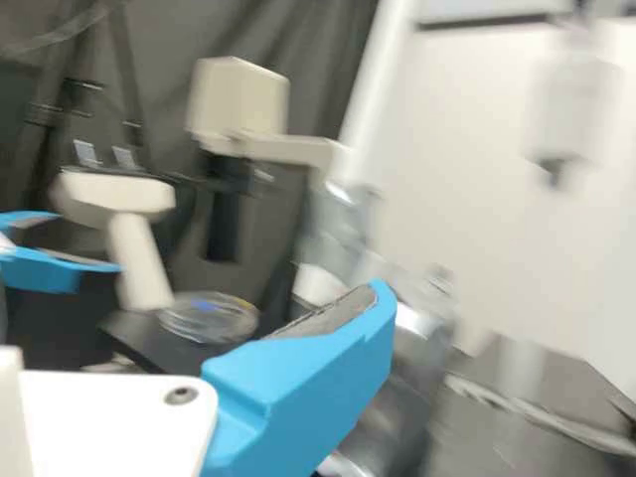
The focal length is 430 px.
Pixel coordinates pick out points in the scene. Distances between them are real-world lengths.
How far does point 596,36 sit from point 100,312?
0.48 metres

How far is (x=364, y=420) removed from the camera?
1.009 ft

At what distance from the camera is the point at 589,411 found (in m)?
0.44

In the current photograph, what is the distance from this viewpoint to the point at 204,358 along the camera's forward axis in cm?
40.2

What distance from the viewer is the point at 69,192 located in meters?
0.54

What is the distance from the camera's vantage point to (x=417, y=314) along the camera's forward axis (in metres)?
0.30

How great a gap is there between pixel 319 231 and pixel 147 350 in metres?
0.21

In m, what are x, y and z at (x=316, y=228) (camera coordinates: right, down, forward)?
(-0.004, -0.008, 0.319)

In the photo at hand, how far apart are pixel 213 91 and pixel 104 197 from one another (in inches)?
9.86

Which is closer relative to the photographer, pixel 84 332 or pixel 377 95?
pixel 377 95

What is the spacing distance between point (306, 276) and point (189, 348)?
0.18 m

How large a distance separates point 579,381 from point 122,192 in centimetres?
61.0

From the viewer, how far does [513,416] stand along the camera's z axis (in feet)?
1.36

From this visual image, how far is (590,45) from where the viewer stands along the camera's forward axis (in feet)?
0.76

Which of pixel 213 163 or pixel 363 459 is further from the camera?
pixel 213 163

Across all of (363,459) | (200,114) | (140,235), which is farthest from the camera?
(140,235)

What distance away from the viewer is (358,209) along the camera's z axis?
314 mm

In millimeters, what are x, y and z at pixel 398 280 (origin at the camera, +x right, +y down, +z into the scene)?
(64, 36, 361)

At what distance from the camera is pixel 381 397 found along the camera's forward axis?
0.30 m

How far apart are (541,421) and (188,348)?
0.34m

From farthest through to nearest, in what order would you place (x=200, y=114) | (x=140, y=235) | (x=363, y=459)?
1. (x=140, y=235)
2. (x=200, y=114)
3. (x=363, y=459)

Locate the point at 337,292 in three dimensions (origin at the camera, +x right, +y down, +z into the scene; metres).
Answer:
(0.011, 0.040, 0.319)

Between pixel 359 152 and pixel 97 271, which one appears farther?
pixel 97 271
